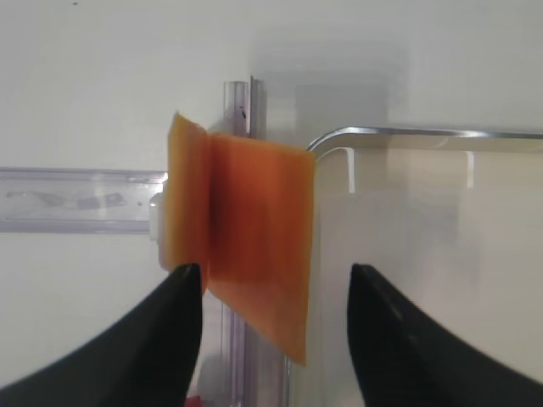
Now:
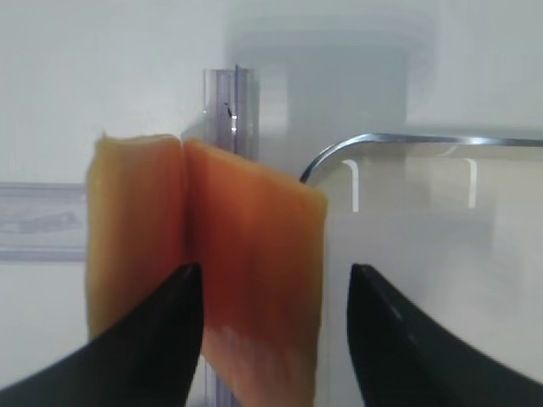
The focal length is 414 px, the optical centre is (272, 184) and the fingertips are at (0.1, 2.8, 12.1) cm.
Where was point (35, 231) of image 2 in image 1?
[90, 208]
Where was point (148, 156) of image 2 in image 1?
[197, 137]
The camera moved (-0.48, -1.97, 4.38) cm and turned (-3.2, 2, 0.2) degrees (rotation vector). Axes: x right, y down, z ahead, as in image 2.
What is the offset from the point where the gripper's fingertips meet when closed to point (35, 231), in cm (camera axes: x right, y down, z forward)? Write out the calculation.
Same point in image 1: (90, 208)
Lens distortion: small
Without the rotation = (90, 208) rotated by (3.2, -2, -0.2) degrees = (73, 186)
Parallax in y = 186 - 231 = -45 px
Pixels from centre = 186 - 184 = 2 px
Depth = (focal length * move down - pixels from centre * move ahead) / parallax = (414 * (-1.97) - 2 * 4.38) / (-45) = (-815.58 - 8.76) / (-45) = -824.34 / (-45) = 18.3 cm
Right of the camera = (x - centre x) * depth / focal length = (35 - 272) * 18.3 / 414 = -10.5 cm
Down from the camera = (y - centre y) * depth / focal length = (231 - 184) * 18.3 / 414 = 2.1 cm
Offset = (right, down, depth) - fingertips = (-10.5, 2.1, 18.3) - (0.1, 2.8, 12.1) = (-10.6, -0.7, 6.2) cm
Would closing now pinch that exact spot? no
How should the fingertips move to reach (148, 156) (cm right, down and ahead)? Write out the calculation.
Same point in image 1: (197, 137)
Lens distortion: small
Without the rotation = (197, 137) rotated by (3.2, -2, -0.2) degrees = (181, 113)
Parallax in y = 113 - 156 = -43 px
Pixels from centre = 113 - 184 = -71 px
Depth = (focal length * move down - pixels from centre * move ahead) / parallax = (414 * (-1.97) - (-71) * 4.38) / (-43) = (-815.58 - (-310.98)) / (-43) = -504.6 / (-43) = 11.7 cm
Right of the camera = (x - centre x) * depth / focal length = (148 - 272) * 11.7 / 414 = -3.5 cm
Down from the camera = (y - centre y) * depth / focal length = (156 - 184) * 11.7 / 414 = -0.8 cm
Offset = (right, down, depth) - fingertips = (-3.5, -0.8, 11.7) - (0.1, 2.8, 12.1) = (-3.6, -3.6, -0.4) cm
Would closing now pinch that exact spot? no
